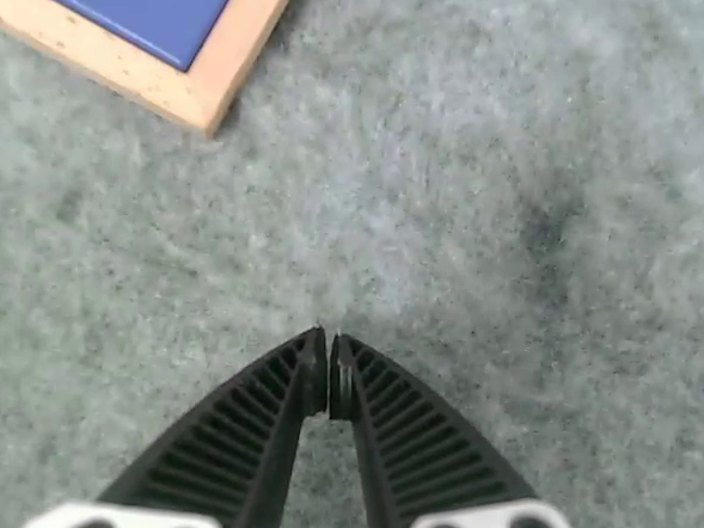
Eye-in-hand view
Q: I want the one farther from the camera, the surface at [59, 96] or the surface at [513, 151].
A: surface at [513, 151]
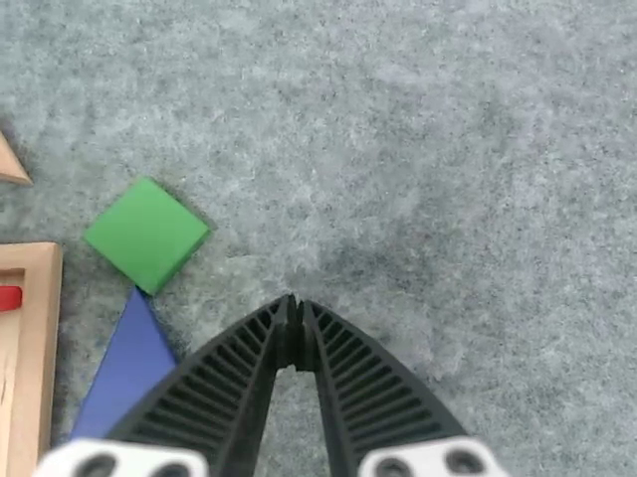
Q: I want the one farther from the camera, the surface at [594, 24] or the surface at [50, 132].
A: surface at [594, 24]
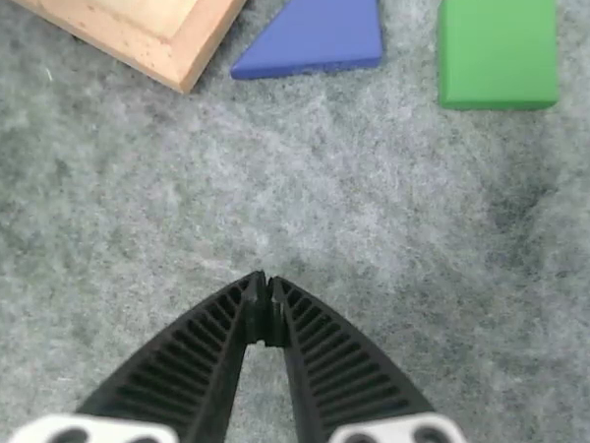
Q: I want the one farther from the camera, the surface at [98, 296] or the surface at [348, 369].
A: surface at [98, 296]
